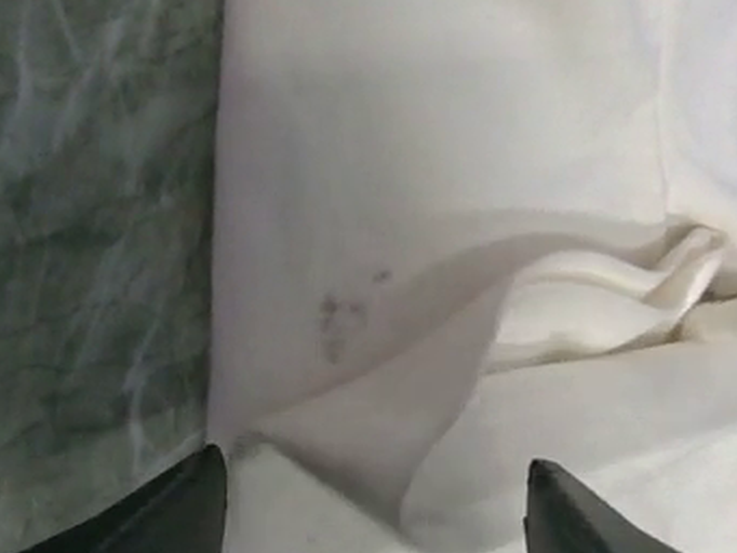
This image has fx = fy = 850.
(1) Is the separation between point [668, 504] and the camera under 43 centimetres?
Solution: Yes.
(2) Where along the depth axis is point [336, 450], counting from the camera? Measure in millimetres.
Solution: 167 millimetres.
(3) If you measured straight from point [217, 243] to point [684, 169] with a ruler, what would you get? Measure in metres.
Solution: 0.110 metres.
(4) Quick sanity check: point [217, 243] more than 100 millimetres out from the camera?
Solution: Yes.
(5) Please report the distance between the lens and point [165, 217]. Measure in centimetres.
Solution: 14.9 centimetres.
